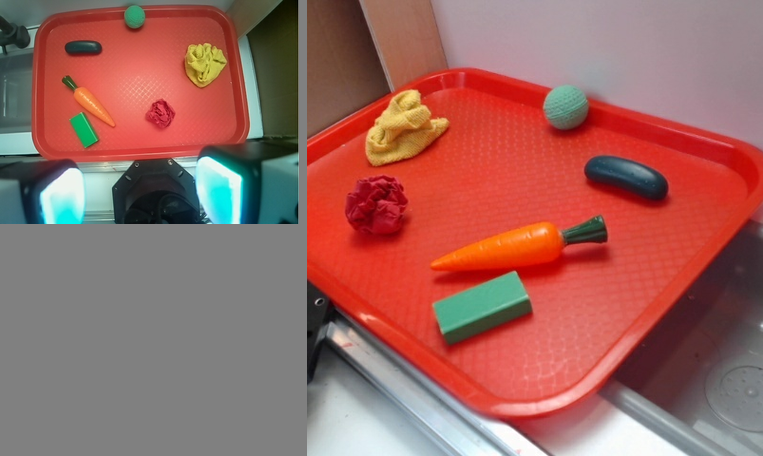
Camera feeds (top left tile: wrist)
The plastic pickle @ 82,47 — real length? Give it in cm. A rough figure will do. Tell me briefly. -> Approximately 7cm.
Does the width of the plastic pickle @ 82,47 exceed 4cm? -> no
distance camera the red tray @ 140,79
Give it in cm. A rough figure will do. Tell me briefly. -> Roughly 30cm.
